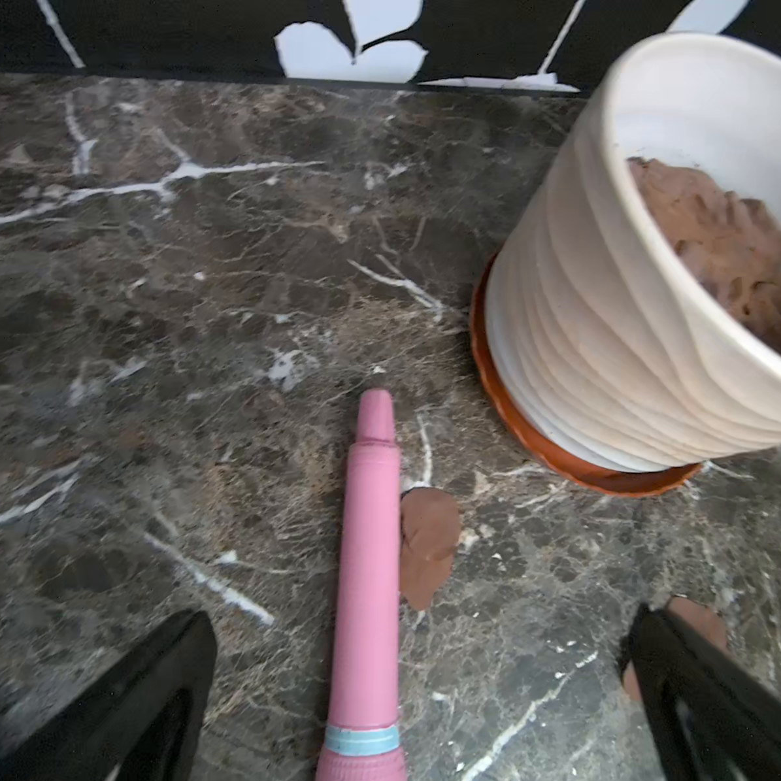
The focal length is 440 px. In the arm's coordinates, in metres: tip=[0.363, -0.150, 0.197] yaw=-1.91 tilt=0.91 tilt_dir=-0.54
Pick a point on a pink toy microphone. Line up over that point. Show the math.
Pink toy microphone: at (361, 755)
Where the gripper would land: (349, 604)
Gap right in the picture ~ 0.008 m
Gap up in the picture ~ -0.059 m
Picture right, in the arm's axes = (cos(yaw), sin(yaw)) = (cos(-1.91), sin(-1.91)) = (-0.333, -0.943)
Picture up, in the arm's axes = (-sin(yaw), cos(yaw)) = (0.943, -0.333)
Move = gap right * picture right + gap up * picture up = 0.008 * (-0.333, -0.943) + (-0.059) * (0.943, -0.333) = (-0.058, 0.012) m
New position = tip + move = (0.363, -0.150) + (-0.058, 0.012) = (0.305, -0.138) m
Length of the move = sqrt((-0.058)**2 + 0.012**2) = 0.059 m
Lined up before the move (within 0.02 m)? 0.059 >= 0.02, so no
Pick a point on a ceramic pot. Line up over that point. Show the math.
Ceramic pot: at (635, 374)
Where the gripper would land: (349, 604)
Gap right in the picture ~ 0.116 m
Gap up in the picture ~ 0.093 m
Picture right, in the arm's axes = (cos(yaw), sin(yaw)) = (cos(-1.91), sin(-1.91)) = (-0.333, -0.943)
Picture up, in the arm's axes = (-sin(yaw), cos(yaw)) = (0.943, -0.333)
Move = gap right * picture right + gap up * picture up = 0.116 * (-0.333, -0.943) + 0.093 * (0.943, -0.333) = (0.049, -0.140) m
New position = tip + move = (0.363, -0.150) + (0.049, -0.140) = (0.412, -0.290) m
Length of the move = sqrt(0.049**2 + (-0.140)**2) = 0.148 m
Lined up before the move (within 0.02 m)? 0.148 >= 0.02, so no
